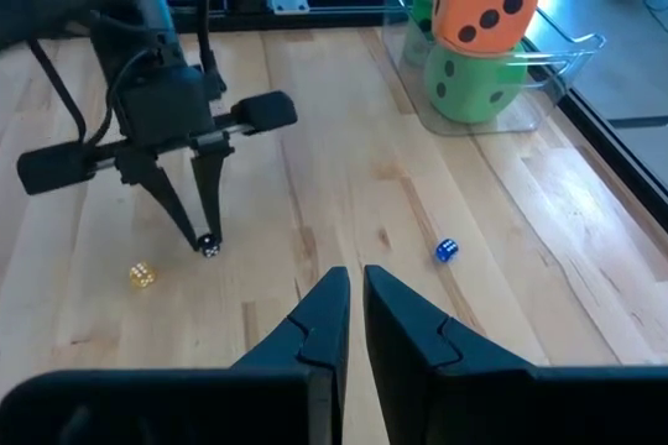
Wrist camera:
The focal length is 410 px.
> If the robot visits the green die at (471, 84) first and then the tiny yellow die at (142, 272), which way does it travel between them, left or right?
left
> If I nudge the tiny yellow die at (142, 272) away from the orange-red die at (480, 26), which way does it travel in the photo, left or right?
left
